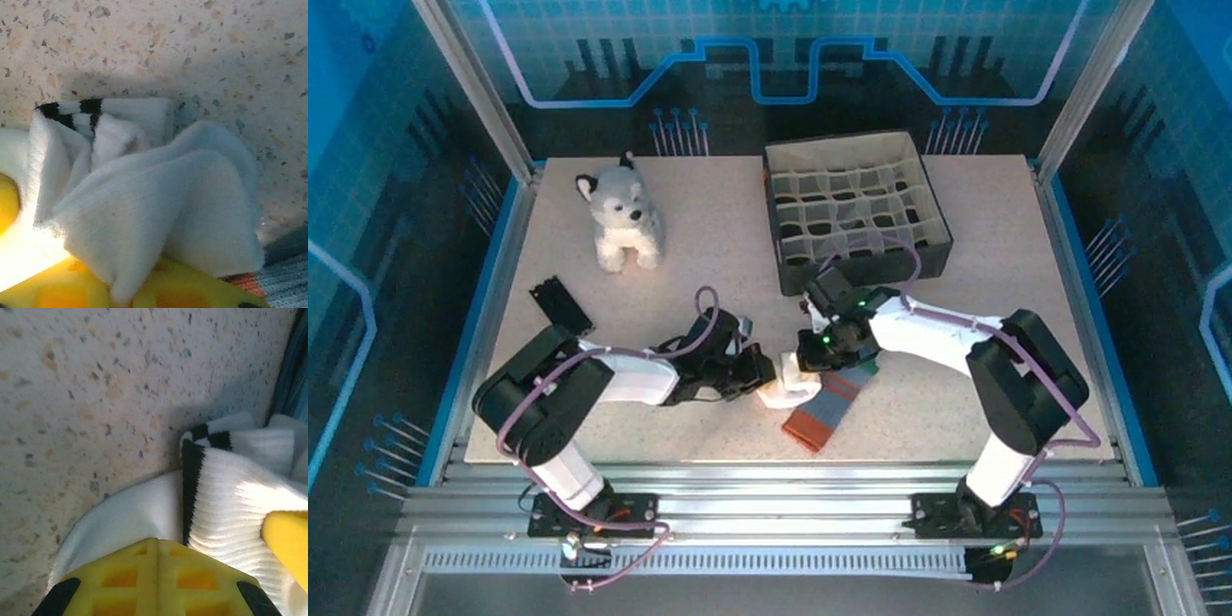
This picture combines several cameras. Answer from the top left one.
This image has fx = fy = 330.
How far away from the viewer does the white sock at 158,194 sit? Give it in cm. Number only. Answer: 7.6
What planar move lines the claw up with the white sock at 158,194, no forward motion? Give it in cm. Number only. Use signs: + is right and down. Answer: 0.8, -2.9
